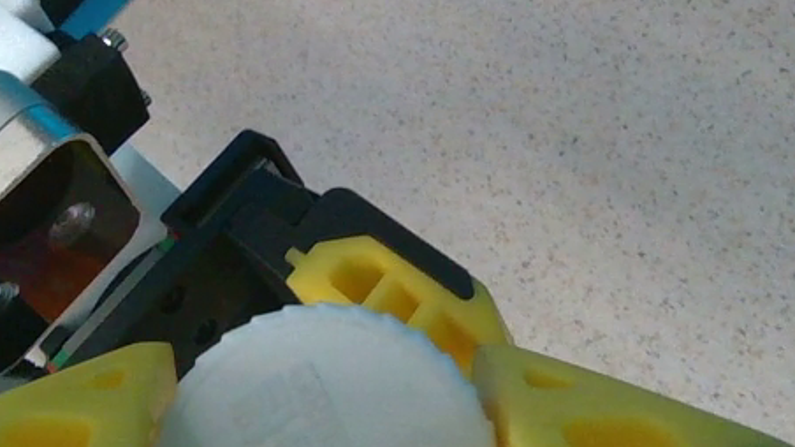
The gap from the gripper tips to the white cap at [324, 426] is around 17 mm.
